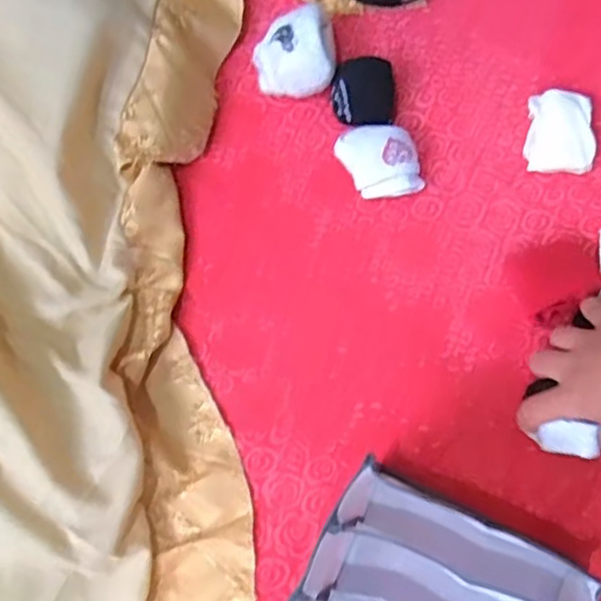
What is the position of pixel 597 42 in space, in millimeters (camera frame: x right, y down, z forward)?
(287, -251, 629)

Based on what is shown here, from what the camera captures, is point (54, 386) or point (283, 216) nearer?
point (54, 386)

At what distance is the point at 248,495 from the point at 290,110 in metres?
0.35

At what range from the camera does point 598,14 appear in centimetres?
64.4

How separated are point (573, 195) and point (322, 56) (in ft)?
0.85

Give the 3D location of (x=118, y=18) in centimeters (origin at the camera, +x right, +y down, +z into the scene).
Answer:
(-15.3, -23.9, 58.1)

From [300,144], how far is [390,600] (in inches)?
15.78

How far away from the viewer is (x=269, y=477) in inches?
21.87

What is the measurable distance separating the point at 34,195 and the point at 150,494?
0.889 ft

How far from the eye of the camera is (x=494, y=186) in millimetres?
600

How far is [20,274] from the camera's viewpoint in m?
0.58

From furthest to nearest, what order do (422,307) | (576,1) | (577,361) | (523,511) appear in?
(576,1) > (422,307) > (523,511) > (577,361)

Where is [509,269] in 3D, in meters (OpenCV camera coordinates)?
(0.179, -0.026, 0.564)

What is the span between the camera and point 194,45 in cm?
63.7

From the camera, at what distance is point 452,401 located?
0.56 meters

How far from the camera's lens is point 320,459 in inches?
21.87

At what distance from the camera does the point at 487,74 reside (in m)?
0.63

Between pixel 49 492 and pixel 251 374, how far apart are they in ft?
0.58

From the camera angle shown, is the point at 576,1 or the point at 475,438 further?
the point at 576,1

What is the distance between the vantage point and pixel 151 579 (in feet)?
1.77

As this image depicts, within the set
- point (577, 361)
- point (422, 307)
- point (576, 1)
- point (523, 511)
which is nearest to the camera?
point (577, 361)

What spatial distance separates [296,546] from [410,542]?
0.295ft
